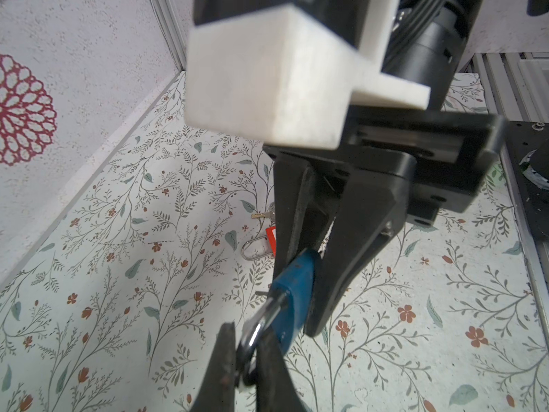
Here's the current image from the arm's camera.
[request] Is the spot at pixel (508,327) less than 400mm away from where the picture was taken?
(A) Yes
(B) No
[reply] (A)
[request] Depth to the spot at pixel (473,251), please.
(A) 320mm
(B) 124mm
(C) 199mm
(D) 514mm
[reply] (A)
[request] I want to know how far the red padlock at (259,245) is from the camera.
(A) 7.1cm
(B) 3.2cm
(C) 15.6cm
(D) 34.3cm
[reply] (D)
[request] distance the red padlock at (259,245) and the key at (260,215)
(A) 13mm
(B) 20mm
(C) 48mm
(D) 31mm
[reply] (C)
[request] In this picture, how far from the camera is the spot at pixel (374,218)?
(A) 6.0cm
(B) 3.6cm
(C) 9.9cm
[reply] (C)
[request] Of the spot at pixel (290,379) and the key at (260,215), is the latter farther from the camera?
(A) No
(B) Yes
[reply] (B)
